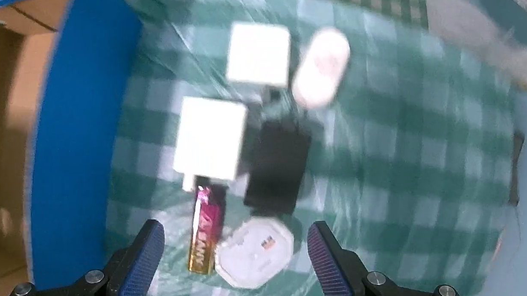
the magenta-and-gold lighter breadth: 2.6 cm.
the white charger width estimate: 5.1 cm.
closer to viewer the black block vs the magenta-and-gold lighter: The black block.
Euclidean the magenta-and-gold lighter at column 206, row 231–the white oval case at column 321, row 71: 16.2 cm.
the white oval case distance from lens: 19.3 cm.
